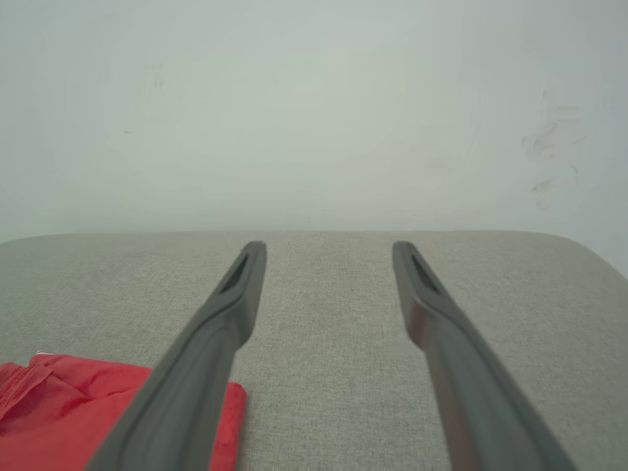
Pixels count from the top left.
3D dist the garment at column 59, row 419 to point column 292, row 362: 190 millimeters
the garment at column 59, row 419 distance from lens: 253 millimeters
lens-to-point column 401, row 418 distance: 251 millimeters
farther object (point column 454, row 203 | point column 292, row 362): point column 454, row 203
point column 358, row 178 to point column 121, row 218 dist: 592 millimeters
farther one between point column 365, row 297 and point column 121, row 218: point column 121, row 218
